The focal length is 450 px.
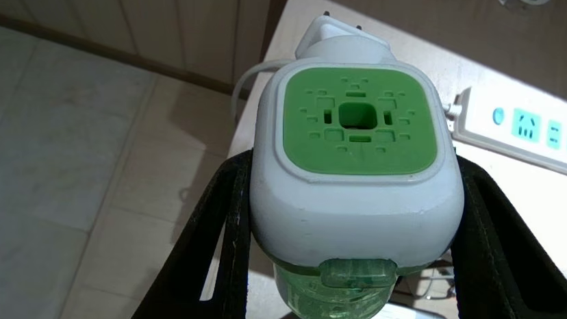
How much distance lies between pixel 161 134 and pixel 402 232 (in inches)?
45.97

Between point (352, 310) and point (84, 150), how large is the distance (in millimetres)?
1170

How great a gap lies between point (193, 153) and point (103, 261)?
0.35m

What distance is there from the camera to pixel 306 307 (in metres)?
0.14

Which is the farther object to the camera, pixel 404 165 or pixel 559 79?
pixel 559 79

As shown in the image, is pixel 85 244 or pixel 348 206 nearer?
pixel 348 206

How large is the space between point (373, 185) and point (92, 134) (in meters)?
1.21

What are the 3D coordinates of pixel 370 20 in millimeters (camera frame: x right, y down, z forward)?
(98, -155, 497)

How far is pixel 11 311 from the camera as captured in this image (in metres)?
1.07

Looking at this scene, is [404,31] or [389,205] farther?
[404,31]

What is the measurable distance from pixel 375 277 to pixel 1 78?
136.3 centimetres

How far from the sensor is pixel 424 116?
0.346 ft

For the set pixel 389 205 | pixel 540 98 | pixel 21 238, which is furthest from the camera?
pixel 21 238

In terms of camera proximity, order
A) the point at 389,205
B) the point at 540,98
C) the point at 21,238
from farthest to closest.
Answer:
the point at 21,238 > the point at 540,98 > the point at 389,205

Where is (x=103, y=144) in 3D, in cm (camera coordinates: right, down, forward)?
(-46.5, -3.9, 118.5)

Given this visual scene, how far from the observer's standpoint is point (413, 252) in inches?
3.95

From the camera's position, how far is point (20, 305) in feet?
3.52

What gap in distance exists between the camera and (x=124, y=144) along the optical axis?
118.9 cm

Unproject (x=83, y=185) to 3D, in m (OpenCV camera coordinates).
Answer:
(-0.504, 0.068, 1.152)

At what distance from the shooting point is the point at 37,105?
1.20 meters

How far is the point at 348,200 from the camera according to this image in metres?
0.10

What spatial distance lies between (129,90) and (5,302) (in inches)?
23.86

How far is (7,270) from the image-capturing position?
1089mm
